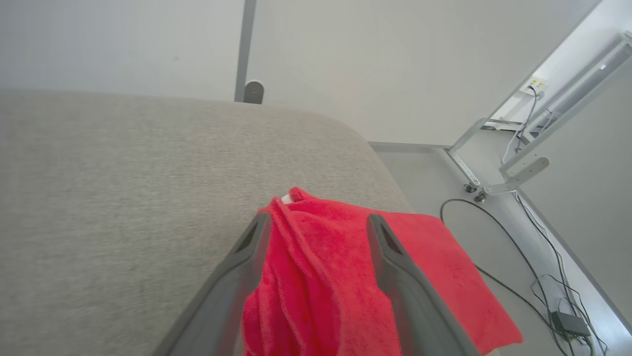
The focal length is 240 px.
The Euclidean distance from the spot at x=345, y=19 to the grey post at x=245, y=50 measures 7.6 in.
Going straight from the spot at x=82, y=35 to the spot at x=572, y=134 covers 50.9 in.
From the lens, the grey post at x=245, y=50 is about 16.9 in away.
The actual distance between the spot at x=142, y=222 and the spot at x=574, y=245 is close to 49.0 in.
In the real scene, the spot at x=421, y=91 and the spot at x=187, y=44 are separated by 22.4 in, point to point.
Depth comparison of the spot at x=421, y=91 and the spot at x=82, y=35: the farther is the spot at x=421, y=91.
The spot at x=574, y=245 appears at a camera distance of 32.5 in.
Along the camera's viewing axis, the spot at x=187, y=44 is 15.3 in out.
